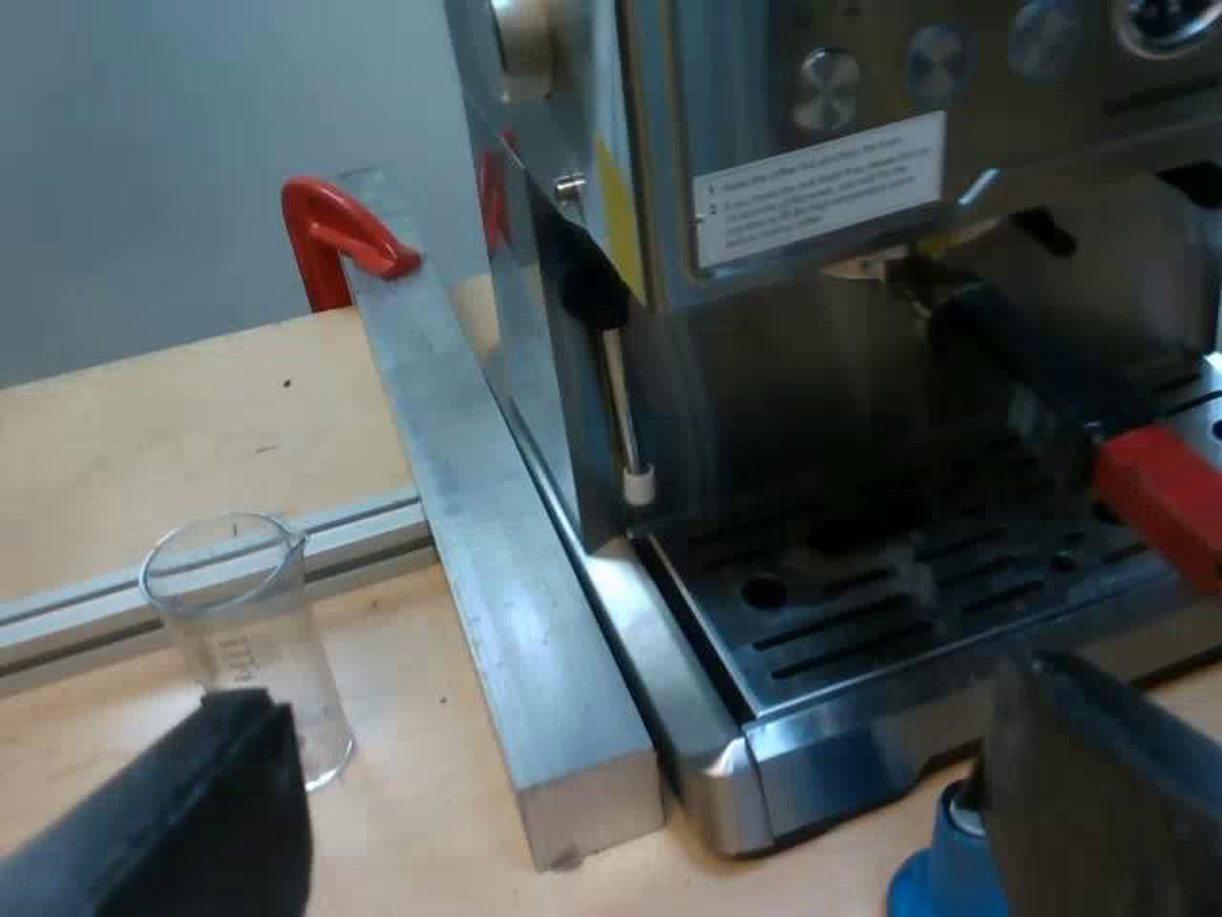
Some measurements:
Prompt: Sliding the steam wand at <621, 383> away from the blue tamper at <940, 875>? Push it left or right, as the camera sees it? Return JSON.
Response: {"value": "left"}

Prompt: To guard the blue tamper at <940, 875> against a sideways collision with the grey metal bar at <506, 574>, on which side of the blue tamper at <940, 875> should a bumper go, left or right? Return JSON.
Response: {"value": "left"}

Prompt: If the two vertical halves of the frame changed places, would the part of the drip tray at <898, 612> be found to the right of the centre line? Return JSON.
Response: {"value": "no"}

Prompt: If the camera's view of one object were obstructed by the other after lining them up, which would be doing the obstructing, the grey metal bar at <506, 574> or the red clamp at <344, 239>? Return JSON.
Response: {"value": "the grey metal bar"}

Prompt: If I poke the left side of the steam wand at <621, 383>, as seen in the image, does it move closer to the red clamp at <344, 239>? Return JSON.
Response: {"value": "no"}

